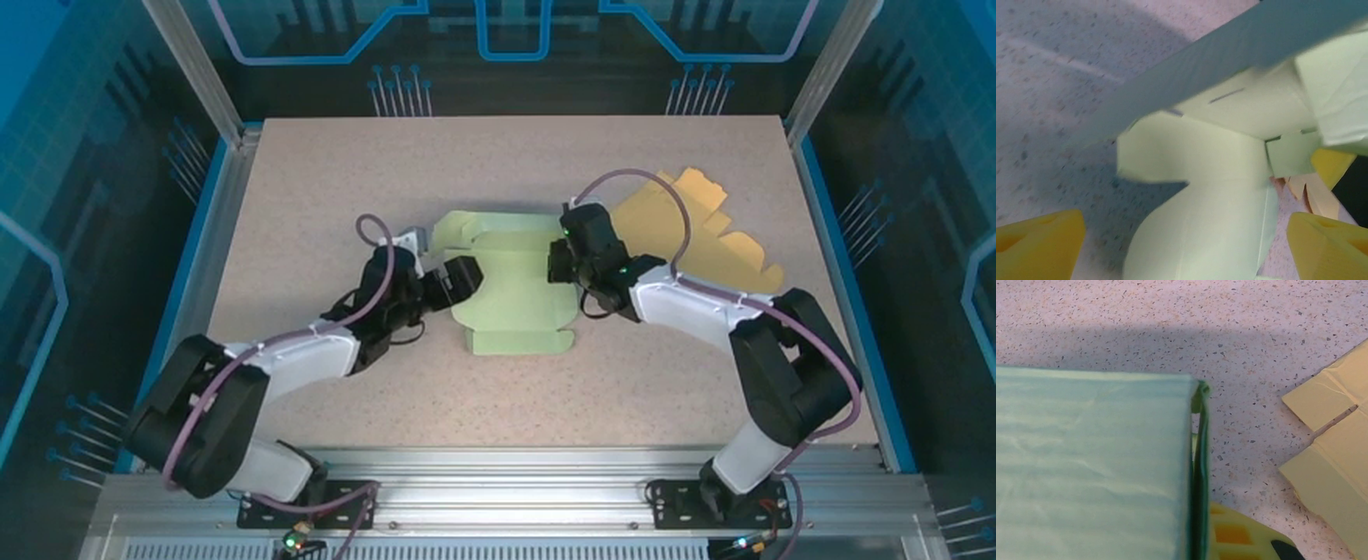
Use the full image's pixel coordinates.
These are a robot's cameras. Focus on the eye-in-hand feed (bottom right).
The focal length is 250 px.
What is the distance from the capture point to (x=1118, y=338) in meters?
0.259

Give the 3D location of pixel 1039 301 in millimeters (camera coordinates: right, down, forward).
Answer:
(-181, -150, 312)

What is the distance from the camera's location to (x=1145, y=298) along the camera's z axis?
0.894 feet

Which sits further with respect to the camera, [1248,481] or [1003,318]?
[1003,318]

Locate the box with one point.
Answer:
(1199,476)

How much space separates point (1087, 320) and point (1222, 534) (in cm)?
28.2

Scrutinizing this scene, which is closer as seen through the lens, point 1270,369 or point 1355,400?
point 1355,400

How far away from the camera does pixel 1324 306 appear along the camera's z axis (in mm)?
219

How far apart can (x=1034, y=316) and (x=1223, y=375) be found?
25.2cm

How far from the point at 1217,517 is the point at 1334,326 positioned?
21.2 cm

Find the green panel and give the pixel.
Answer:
[1085, 470]

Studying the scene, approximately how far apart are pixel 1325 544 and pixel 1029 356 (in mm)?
332

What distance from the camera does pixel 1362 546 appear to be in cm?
15.0

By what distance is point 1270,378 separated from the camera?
0.675ft

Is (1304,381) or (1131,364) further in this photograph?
(1131,364)

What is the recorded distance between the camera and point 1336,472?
0.167 metres

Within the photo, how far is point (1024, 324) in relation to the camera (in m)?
0.302

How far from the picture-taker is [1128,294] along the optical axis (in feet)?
0.920

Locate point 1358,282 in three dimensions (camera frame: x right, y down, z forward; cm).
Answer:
(16.1, -12.5, 21.9)
